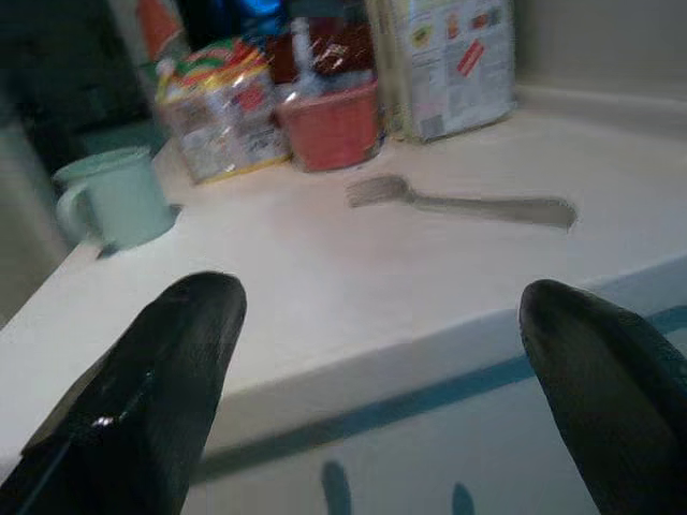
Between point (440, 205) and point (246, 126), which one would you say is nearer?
point (440, 205)

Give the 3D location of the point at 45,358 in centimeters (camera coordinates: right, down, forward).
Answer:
(-18.5, 6.2, 26.5)

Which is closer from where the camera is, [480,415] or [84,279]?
[480,415]

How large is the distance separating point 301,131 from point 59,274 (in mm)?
277

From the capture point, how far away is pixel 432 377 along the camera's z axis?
22.6 cm

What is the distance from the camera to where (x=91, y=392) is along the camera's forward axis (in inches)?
2.39

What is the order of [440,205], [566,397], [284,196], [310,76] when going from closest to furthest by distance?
[566,397], [440,205], [284,196], [310,76]

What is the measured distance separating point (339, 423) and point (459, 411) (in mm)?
74

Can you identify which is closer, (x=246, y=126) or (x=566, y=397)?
(x=566, y=397)

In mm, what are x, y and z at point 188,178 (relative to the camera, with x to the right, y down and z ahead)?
(-227, -111, 615)

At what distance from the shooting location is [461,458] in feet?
0.94

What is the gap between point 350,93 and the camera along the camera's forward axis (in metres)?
0.46

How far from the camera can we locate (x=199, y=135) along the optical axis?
548 millimetres

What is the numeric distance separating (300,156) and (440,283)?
1.039 feet

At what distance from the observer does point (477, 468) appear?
295mm

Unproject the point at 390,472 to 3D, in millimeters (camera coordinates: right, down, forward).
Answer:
(26, 137, 278)

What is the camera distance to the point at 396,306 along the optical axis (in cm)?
23.9

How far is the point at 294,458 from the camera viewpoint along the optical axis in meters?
0.25

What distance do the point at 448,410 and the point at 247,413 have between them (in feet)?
0.40

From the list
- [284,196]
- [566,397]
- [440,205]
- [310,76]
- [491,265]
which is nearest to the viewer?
[566,397]

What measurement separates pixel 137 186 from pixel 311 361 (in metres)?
0.28

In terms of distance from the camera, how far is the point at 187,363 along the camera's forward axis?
0.236ft

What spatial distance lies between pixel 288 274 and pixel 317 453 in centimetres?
11.4
